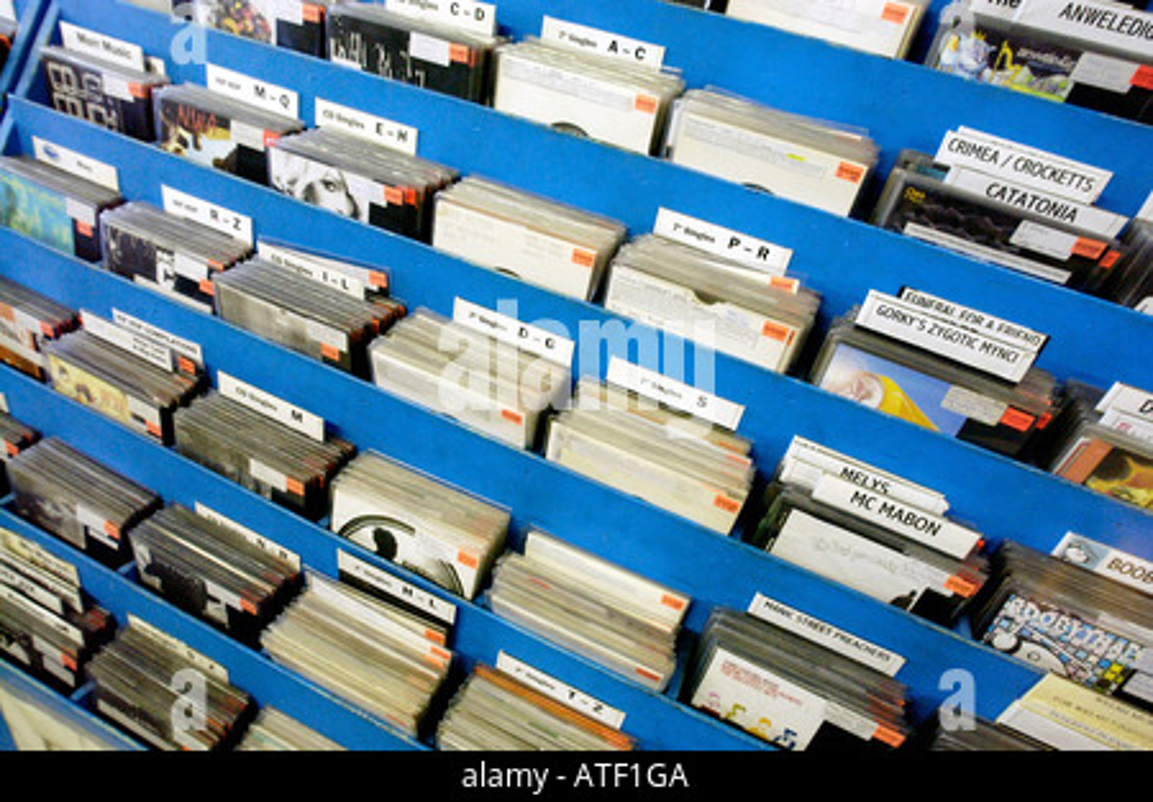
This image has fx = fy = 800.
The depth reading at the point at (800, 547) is 50.5 cm.
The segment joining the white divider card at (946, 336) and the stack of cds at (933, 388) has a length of 3.1 cm.
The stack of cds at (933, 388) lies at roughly 46.9 cm from the camera.
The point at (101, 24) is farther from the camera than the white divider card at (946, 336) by 19.2 cm.
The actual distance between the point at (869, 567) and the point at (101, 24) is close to 72.3 cm.
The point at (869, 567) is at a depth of 49.1 cm.
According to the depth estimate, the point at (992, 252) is 47.0 cm from the camera.
